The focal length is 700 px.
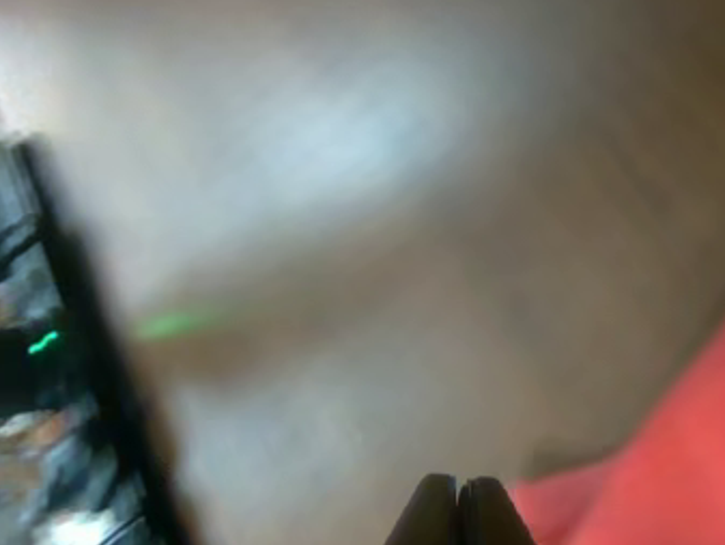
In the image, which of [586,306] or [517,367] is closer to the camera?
[586,306]

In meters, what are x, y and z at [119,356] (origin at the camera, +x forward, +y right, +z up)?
(0.466, -0.151, -0.053)

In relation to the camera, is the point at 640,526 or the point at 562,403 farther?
the point at 562,403

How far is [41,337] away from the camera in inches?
18.60

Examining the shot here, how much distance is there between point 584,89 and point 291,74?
0.487 feet

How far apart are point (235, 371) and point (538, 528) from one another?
187mm

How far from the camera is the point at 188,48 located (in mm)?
374

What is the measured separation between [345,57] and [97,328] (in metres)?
0.29

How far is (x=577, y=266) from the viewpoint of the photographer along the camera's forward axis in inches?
7.79

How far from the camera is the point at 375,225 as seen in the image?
0.877ft

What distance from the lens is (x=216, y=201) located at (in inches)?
14.23

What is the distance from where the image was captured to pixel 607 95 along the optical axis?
7.34 inches

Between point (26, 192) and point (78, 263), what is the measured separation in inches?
2.95

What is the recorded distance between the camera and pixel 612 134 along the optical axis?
0.19m

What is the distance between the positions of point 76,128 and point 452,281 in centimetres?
36.2

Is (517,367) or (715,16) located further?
(517,367)

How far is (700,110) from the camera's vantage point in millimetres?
166

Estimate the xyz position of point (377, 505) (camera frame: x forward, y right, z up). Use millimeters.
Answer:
(277, 7, -91)

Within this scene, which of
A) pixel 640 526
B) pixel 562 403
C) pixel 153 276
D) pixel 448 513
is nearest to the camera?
pixel 448 513

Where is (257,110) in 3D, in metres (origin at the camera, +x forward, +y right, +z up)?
(0.326, -0.047, 0.074)

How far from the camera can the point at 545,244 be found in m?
0.21

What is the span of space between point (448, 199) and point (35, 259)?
1.215 ft

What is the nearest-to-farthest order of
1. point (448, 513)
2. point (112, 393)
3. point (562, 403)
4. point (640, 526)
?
point (448, 513) → point (640, 526) → point (562, 403) → point (112, 393)
